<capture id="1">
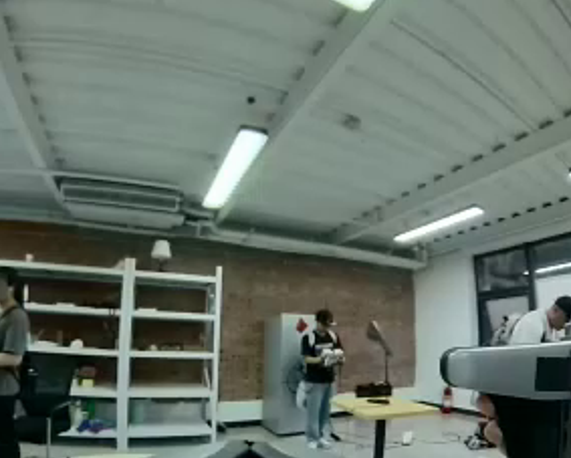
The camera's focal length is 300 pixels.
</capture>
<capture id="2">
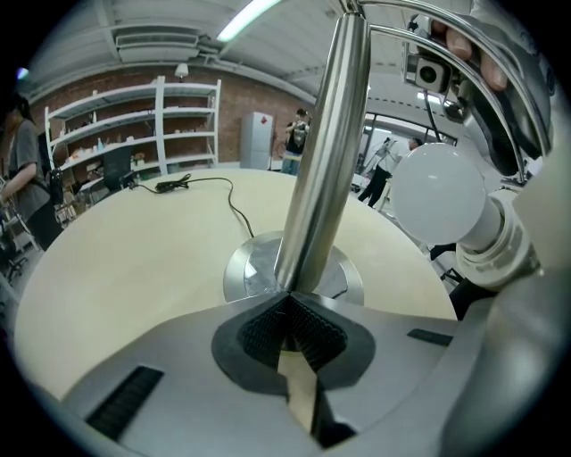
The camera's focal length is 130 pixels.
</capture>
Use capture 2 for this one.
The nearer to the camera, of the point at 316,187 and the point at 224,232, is the point at 316,187.
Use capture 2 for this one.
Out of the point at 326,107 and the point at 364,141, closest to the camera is the point at 326,107.
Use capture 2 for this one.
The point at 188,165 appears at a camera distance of 7.8 feet.
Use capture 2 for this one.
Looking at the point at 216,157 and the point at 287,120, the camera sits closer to the point at 216,157.
